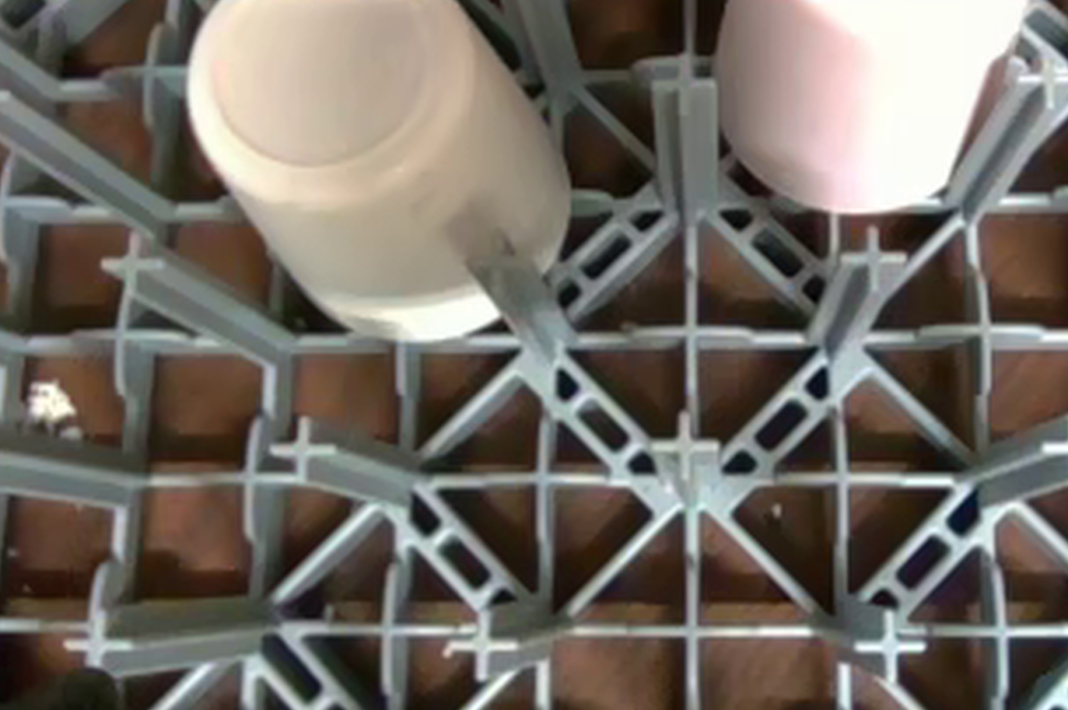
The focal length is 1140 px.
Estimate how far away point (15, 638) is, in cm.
30.3
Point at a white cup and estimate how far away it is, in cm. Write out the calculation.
Position in the image: (386, 124)
Edge pixels: (259, 231), (494, 54)
Size in the image = sqrt((494 - 259)^2 + (231 - 54)^2) = 294 px
True size ≈ 6.0 cm
Distance from the camera = focal length * true size / size in the image = 1140 * 6.0 / 294 = 23.3 cm
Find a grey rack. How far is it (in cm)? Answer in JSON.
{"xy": [684, 480], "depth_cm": 28.0}
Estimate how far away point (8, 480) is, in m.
0.246
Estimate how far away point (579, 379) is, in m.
0.298
